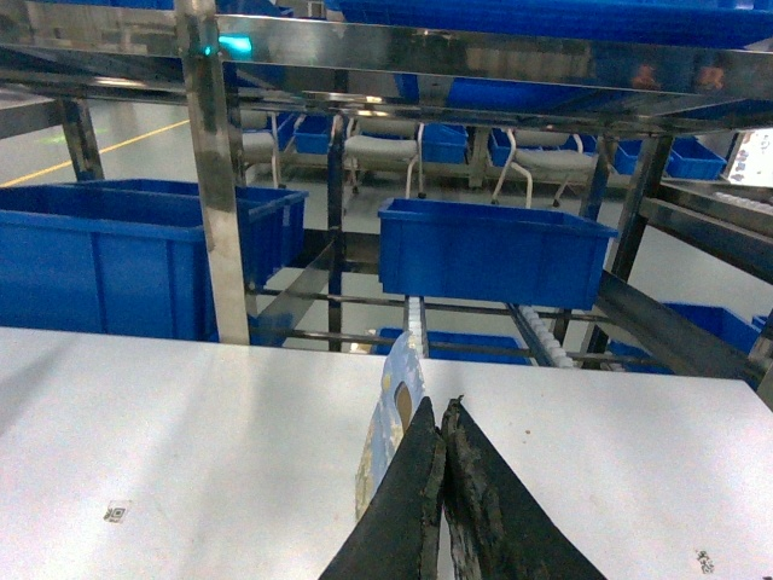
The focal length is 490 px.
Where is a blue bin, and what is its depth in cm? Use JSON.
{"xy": [443, 248], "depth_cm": 97.9}
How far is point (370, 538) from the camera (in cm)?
6.4
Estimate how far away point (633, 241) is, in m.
1.190
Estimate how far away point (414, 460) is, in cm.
7.9
